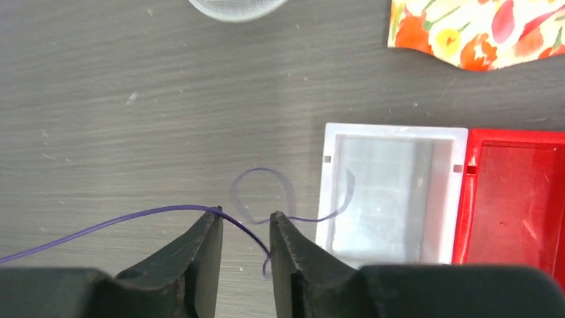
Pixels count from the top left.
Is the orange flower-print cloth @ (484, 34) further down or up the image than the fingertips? In the image, the orange flower-print cloth @ (484, 34) appears further up.
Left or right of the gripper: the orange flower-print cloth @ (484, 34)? For the orange flower-print cloth @ (484, 34), it's right.
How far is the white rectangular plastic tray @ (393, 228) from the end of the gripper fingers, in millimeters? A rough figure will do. That's about 274 mm.
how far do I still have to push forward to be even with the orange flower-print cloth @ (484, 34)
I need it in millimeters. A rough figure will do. The orange flower-print cloth @ (484, 34) is 213 mm ahead.
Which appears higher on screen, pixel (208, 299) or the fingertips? In the camera image, the fingertips appear higher than pixel (208, 299).
